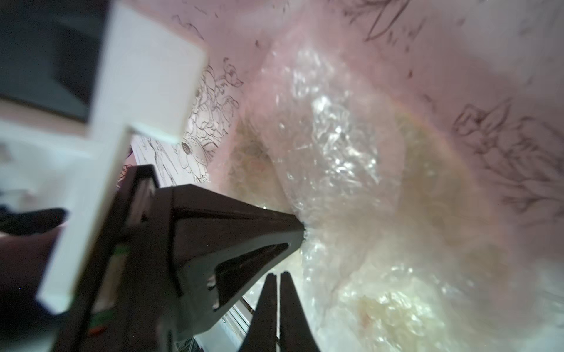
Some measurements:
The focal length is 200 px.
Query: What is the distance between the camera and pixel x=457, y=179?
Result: Seen from the camera, pixel x=457, y=179 lies at a depth of 8 cm.
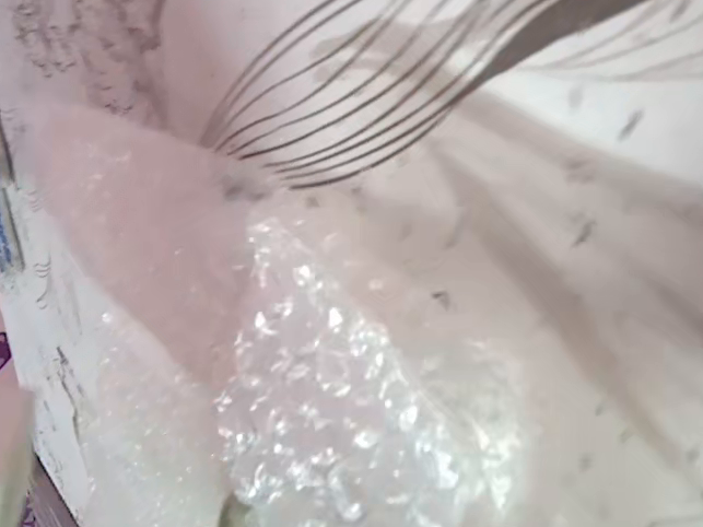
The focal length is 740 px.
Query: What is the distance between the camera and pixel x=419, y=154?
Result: Seen from the camera, pixel x=419, y=154 lies at a depth of 15 cm.
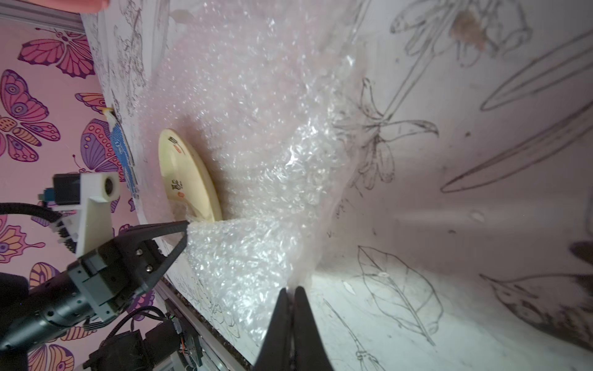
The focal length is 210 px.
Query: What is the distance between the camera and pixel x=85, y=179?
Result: Seen from the camera, pixel x=85, y=179 lies at a depth of 22 cm.
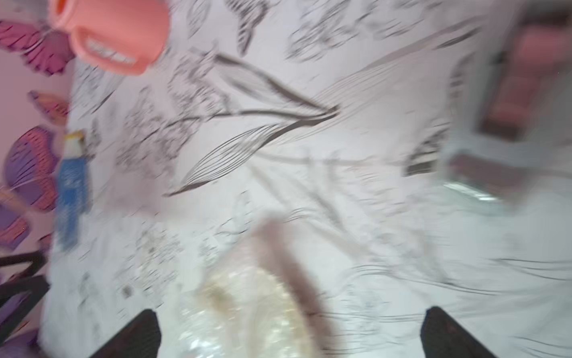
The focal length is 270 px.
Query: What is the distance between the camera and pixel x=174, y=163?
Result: Seen from the camera, pixel x=174, y=163 lies at a depth of 38 cm.
